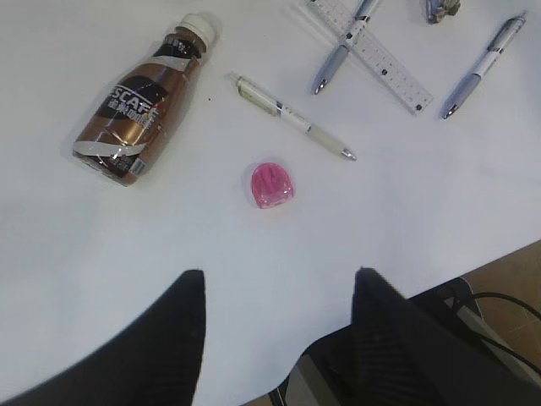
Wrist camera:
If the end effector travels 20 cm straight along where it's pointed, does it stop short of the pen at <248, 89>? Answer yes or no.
yes
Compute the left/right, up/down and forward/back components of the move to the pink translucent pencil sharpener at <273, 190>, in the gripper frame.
left 2 mm, down 68 mm, forward 259 mm
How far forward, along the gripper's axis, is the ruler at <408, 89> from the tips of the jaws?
330 mm
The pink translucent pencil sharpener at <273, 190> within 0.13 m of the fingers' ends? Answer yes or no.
no
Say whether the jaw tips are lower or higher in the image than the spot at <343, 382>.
higher
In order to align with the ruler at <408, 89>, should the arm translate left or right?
right
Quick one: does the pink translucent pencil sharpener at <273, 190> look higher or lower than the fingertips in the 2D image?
higher
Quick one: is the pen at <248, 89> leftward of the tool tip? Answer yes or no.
yes
